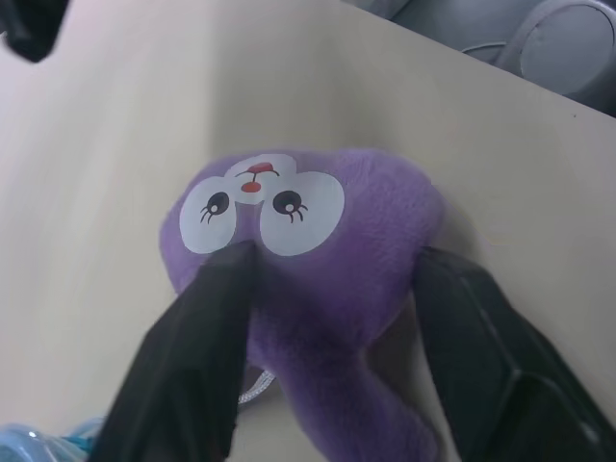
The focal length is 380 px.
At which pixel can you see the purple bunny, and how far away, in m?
(308, 278), 0.097 m

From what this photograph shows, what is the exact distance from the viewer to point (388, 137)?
0.17 m

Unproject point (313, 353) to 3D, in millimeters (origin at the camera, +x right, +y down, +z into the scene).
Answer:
(1, 31, 98)

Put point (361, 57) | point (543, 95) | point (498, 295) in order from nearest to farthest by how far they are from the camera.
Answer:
point (498, 295), point (543, 95), point (361, 57)

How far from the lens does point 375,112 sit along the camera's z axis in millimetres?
183

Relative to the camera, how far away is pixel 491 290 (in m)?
0.07

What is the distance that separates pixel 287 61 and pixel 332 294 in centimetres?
18.8

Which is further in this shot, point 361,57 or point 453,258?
point 361,57

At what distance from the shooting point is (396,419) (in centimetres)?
10.4

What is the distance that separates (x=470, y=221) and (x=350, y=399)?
0.07 meters

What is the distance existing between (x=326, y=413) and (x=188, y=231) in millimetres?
68

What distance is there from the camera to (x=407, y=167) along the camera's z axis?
0.11 m

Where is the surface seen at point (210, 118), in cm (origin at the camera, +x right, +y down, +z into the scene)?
(-6.4, -7.5, 24.9)

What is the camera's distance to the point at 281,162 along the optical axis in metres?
0.12

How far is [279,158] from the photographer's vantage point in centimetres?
12.7

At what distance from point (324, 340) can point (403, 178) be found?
0.05 meters

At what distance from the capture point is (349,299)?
9.6 cm

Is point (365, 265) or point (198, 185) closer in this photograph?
point (365, 265)
